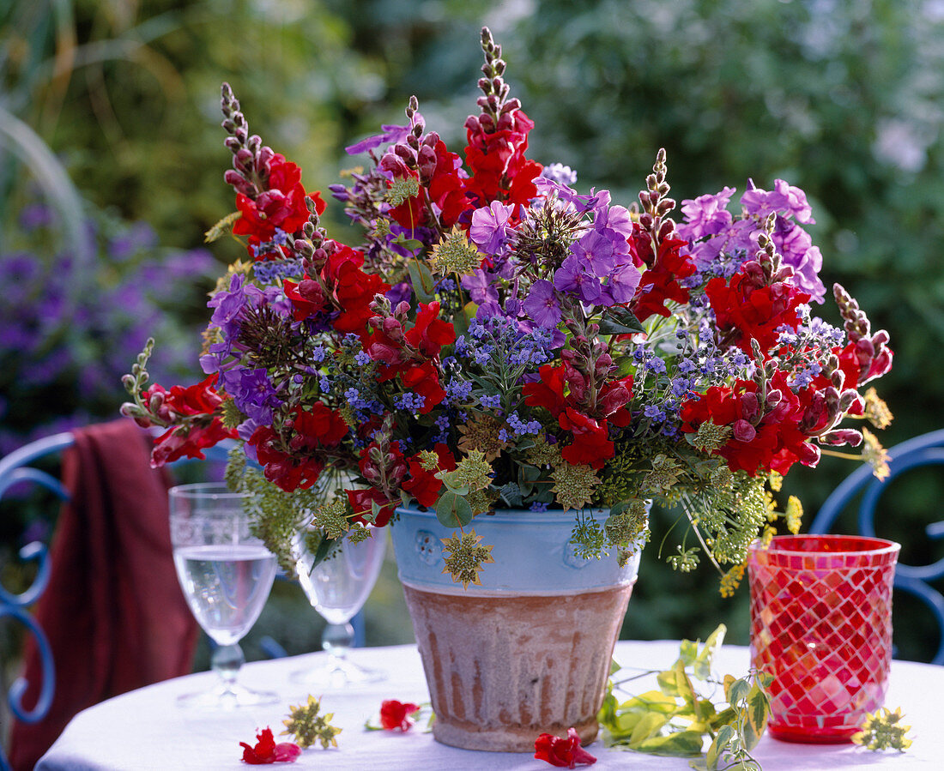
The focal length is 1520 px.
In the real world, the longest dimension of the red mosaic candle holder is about 0.141 m.
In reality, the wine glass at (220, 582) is 0.072 m wide.
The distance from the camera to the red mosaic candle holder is 1.030 m.
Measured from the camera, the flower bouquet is 0.934 m away.
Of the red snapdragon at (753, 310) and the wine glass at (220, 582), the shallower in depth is the red snapdragon.
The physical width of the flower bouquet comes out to 0.469 m.
